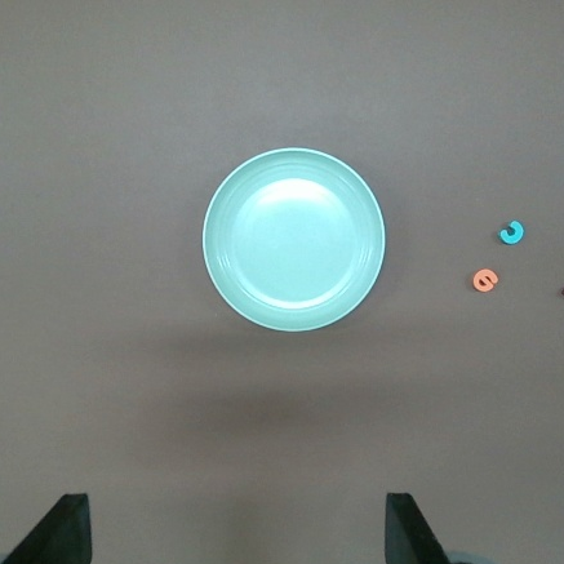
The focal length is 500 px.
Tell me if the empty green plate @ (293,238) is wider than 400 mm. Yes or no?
no
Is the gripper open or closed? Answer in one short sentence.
The gripper is open.
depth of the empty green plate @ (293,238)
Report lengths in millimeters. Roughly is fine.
About 561 mm.
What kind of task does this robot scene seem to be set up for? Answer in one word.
Sorting
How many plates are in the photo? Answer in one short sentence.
There is one plate.
